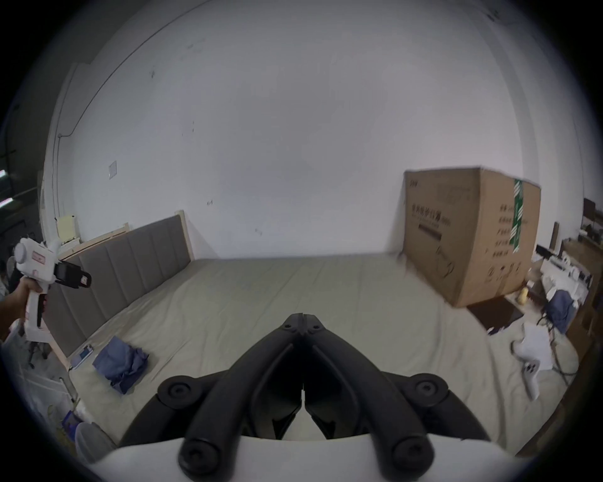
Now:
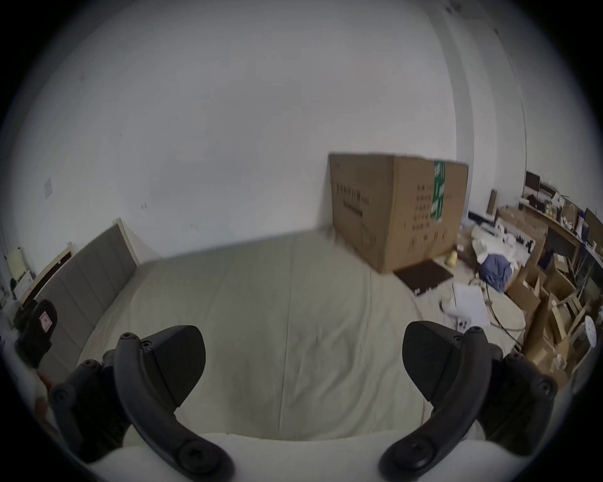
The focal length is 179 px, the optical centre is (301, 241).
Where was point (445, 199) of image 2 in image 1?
[522, 225]
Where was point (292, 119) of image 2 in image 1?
[368, 134]
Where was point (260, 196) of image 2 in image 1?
[331, 210]
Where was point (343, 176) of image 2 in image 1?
[420, 196]
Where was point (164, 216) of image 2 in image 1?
[229, 217]
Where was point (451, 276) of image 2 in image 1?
[522, 315]
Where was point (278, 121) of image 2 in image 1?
[354, 134]
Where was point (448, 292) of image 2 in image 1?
[518, 332]
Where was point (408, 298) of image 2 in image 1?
[481, 337]
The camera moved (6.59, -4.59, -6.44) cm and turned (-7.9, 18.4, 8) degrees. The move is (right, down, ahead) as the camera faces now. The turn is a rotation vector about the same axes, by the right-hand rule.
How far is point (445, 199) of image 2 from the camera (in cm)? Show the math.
Same point in image 1: (522, 225)
Lens distortion: too large to triangulate
Depth by eye ≈ 61.2 cm
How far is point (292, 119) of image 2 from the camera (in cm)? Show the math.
Same point in image 1: (368, 134)
Lens distortion: too large to triangulate
Depth by eye ≈ 89.2 cm
